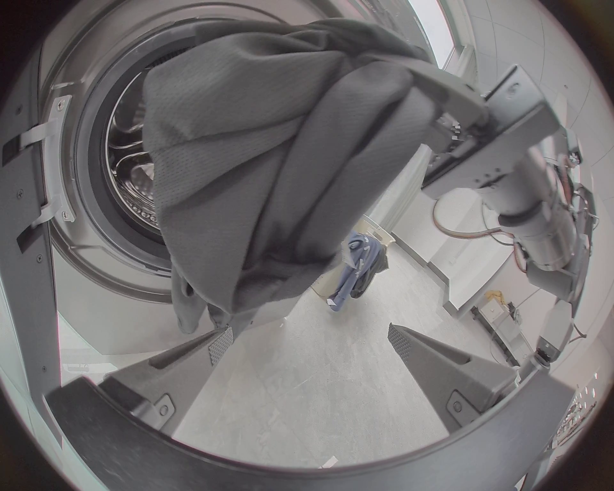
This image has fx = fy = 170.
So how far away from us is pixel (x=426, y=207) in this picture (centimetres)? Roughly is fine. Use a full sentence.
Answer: The range from the camera to pixel (x=426, y=207) is 186 cm.
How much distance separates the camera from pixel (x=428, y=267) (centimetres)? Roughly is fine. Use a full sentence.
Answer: The camera is separated from pixel (x=428, y=267) by 211 cm.
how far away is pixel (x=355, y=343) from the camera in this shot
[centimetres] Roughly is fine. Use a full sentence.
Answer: Along the camera's viewing axis, pixel (x=355, y=343) is 61 cm out.
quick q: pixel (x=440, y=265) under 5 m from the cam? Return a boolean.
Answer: True
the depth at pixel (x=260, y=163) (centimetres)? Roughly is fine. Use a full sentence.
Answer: From the viewpoint of this photo, pixel (x=260, y=163) is 7 cm away.
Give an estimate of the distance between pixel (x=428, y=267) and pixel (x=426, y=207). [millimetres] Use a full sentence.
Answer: The distance separating pixel (x=428, y=267) and pixel (x=426, y=207) is roughly 880 mm.
